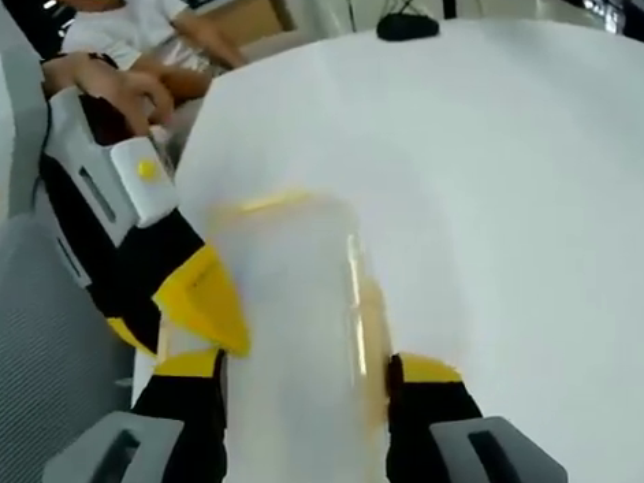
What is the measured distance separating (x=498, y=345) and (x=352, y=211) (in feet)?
0.484

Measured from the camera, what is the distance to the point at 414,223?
8.15 inches

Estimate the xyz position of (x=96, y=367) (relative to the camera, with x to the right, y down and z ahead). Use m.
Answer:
(-0.222, 0.131, 0.204)

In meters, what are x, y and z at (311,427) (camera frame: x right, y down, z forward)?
(-0.005, 0.120, 0.158)

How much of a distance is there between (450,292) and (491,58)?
32.7 centimetres

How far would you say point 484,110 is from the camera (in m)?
0.241

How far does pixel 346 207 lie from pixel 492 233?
11.6cm

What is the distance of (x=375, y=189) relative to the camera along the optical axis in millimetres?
231

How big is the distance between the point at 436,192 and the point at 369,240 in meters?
0.067

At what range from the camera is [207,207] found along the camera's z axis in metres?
0.279

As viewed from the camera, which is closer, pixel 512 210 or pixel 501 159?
pixel 512 210

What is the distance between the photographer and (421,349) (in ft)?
0.543

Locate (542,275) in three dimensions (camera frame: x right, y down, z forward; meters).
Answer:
(0.155, 0.026, 0.159)

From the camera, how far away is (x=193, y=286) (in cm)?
9.4

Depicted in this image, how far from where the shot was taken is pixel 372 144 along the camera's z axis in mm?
256

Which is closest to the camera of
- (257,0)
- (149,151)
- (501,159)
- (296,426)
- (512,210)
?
(149,151)

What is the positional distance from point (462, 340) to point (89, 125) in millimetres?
217

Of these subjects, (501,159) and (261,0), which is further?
(261,0)

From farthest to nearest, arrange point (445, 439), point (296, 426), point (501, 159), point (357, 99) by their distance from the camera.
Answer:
point (357, 99) → point (501, 159) → point (296, 426) → point (445, 439)

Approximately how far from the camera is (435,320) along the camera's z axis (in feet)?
0.562

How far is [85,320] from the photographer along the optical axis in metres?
0.206

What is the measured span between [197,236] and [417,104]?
0.263m

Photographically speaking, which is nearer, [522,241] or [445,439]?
[445,439]
